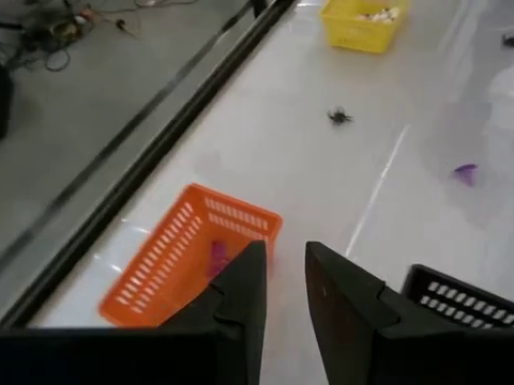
Question: Left or right of the gripper: the small purple trinket at (464, 171)?
[a] right
[b] left
Answer: [a]

Question: fingertips to the orange basket at (210, 218), forward component along the gripper's axis only?
[a] 6in
[b] 10in
Answer: [b]

Question: Give the along-axis distance from the fingertip plane to the small purple trinket at (464, 171).
[a] 11in
[b] 20in
[c] 6in
[d] 39in
Answer: [a]

Question: Is it an upward or downward move in the gripper's image to point at the black basket at (469, 306)?
[a] up
[b] down
Answer: [b]

Question: After a 30in push forward along its pointing axis, is the end effector still shy of the dark spider at (338, 117)?
[a] Yes
[b] No
Answer: [b]

Question: What direction, left or right, puts the gripper in line with the dark spider at (338, 117)?
[a] right
[b] left
Answer: [a]

Question: How much distance separates the camera from the black basket at (469, 306)?
[a] 21in
[b] 11in
Answer: [b]

Question: Which way is the black basket at (469, 306) from the gripper, left or right?
[a] right
[b] left
Answer: [a]

